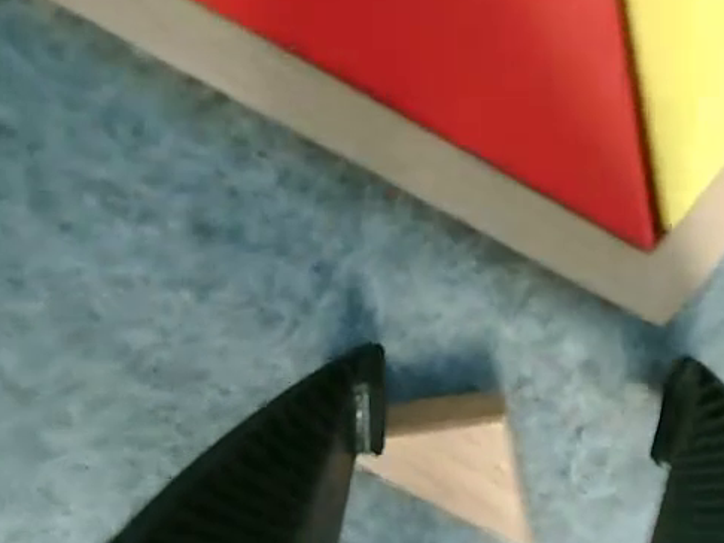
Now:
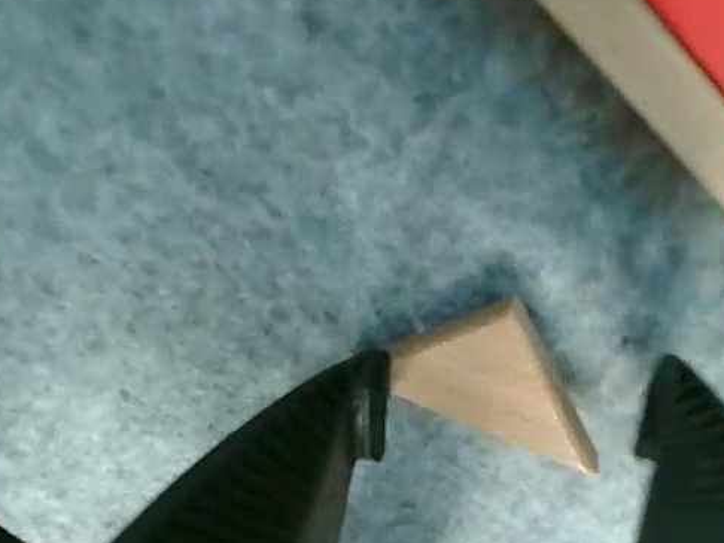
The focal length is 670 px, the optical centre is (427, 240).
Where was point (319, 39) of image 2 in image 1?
[213, 241]
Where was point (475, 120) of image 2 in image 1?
[371, 272]
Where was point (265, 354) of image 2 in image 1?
hidden
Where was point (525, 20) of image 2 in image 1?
[384, 182]
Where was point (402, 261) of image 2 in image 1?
hidden
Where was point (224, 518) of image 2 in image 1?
on the gripper
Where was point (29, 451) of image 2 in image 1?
out of view
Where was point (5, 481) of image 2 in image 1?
out of view
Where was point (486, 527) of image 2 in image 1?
out of view
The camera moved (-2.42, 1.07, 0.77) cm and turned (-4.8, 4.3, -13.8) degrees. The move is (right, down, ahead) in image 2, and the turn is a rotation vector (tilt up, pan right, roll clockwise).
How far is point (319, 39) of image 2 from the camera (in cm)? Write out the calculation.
Match in image 1: (213, 241)
Lens distortion: small
Corrected for the turn = (213, 241) rotated by (4.8, -4.3, 13.8) degrees = (168, 125)
Shift in x = 168 - 319 = -151 px
Pixels from centre = 168 - 427 = -259 px
Depth = (focal length × move right - pixels from centre × move ahead) / shift = (670 × (-2.42) - (-259) × 0.77) / (-151) = (-1621.4 - (-199.43)) / (-151) = -1421.97 / (-151) = 9.4 cm
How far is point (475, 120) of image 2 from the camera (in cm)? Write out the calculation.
Match in image 1: (371, 272)
Lens distortion: small
Corrected for the turn = (371, 272) rotated by (4.8, -4.3, 13.8) degrees = (321, 196)
Shift in x = 321 - 475 = -154 px
Pixels from centre = 321 - 427 = -106 px
Depth = (focal length × move right - pixels from centre × move ahead) / shift = (670 × (-2.42) - (-106) × 0.77) / (-154) = (-1621.4 - (-81.62)) / (-154) = -1539.78 / (-154) = 10.0 cm
